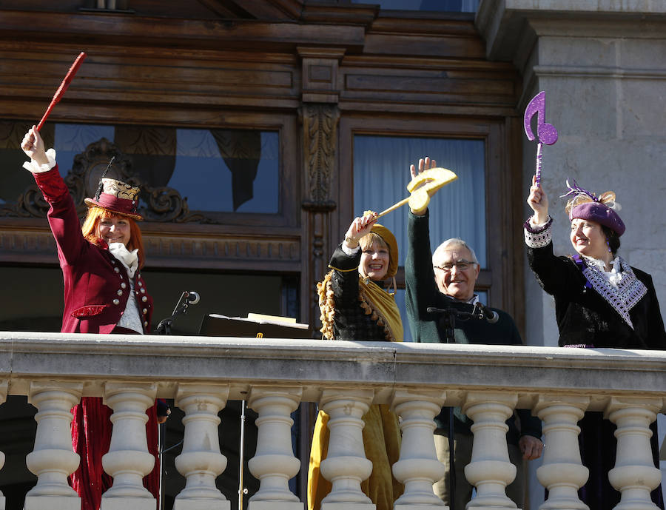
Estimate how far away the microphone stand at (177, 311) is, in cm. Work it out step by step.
Edges: (196, 291), (157, 334)
Physical size parallel to the image plane ≈ 26.3 cm
Size in pixels = √((196 − 157)² + (334 − 291)²) = 58 px
Focal length ≈ 3110 px
Distance = focal length × physical size ÷ size in pixels = 3110 × 26.3 ÷ 58 = 1410.2 cm
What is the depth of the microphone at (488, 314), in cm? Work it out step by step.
Edges: (474, 306), (498, 319)
Physical size parallel to the image plane ≈ 11.6 cm
Size in pixels = √((498 − 474)² + (319 − 306)²) = 27 px
Distance = focal length × physical size ÷ size in pixels = 3110 × 11.6 ÷ 27 = 1336.1 cm
